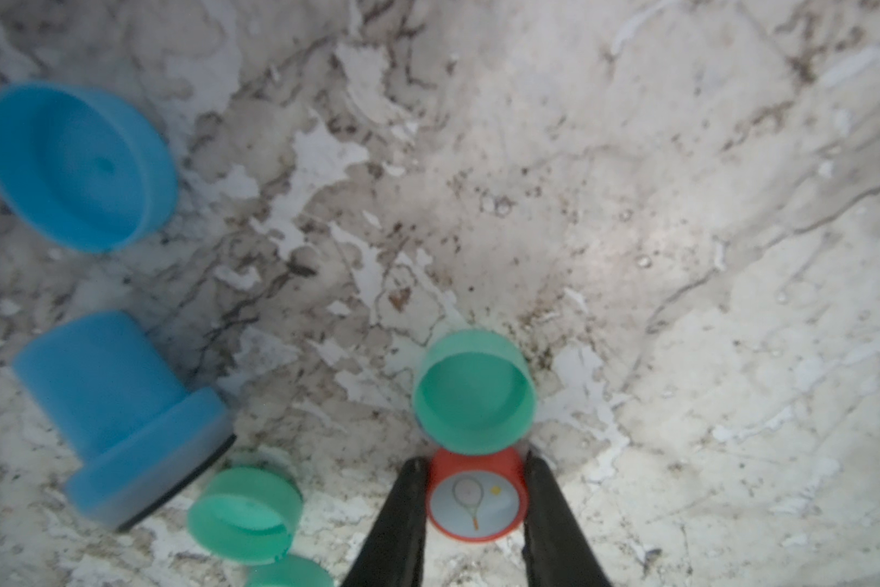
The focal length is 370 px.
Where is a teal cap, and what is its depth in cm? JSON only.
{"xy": [475, 388], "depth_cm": 8.3}
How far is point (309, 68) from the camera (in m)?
0.06
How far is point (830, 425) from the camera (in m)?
0.09
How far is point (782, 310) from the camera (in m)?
0.08
